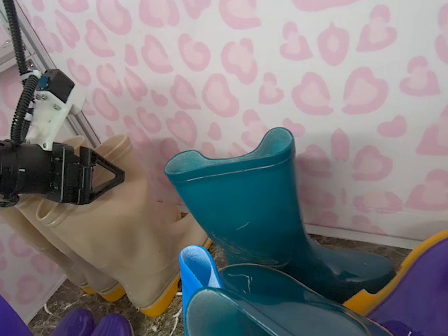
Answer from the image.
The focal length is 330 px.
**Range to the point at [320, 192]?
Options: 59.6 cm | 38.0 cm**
59.6 cm

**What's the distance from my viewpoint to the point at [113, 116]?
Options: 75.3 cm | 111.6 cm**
75.3 cm

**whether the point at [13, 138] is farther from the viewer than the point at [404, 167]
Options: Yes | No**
No

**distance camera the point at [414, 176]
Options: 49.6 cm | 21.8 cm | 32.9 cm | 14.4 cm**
49.6 cm

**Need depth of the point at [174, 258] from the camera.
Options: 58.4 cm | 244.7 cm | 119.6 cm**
58.4 cm

